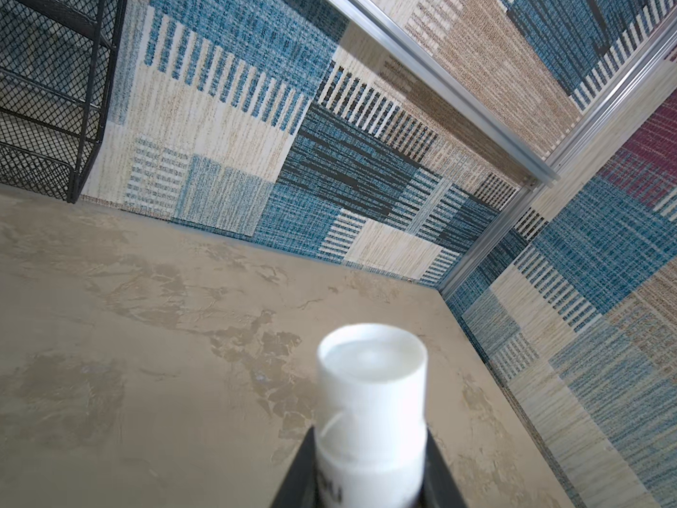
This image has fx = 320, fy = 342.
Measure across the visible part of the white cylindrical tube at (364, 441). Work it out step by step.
Actual size ≈ 2.3 cm
Edges: (315, 441), (425, 442)
Apparent size = √((425 − 315)² + (442 − 441)²) = 110 px
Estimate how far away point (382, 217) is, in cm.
69.7
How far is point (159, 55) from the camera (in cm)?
39.6
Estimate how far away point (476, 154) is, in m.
0.682
